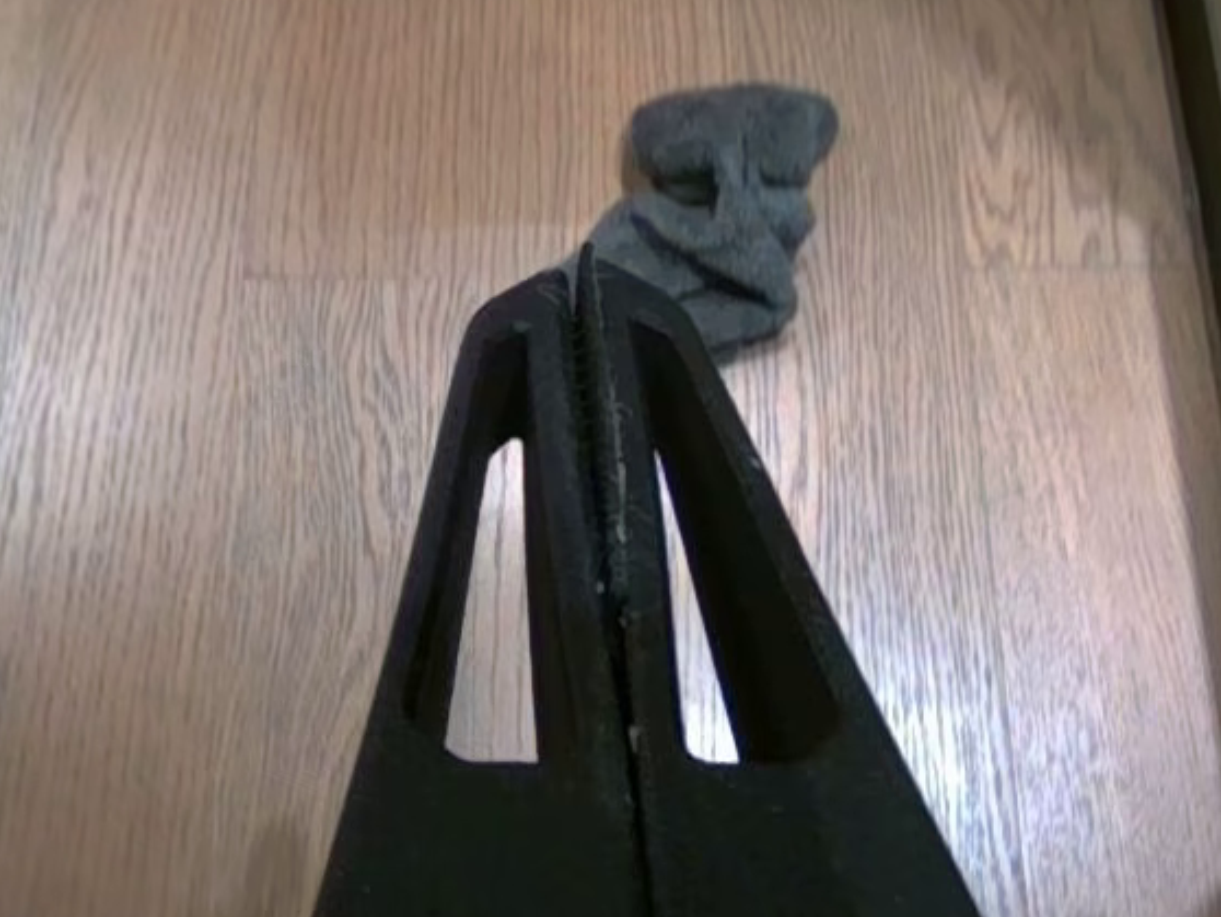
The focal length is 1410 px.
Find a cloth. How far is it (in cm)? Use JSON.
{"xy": [718, 204], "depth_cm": 70.0}
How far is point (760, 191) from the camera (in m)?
0.708
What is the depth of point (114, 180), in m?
0.786
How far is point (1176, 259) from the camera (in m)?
0.737
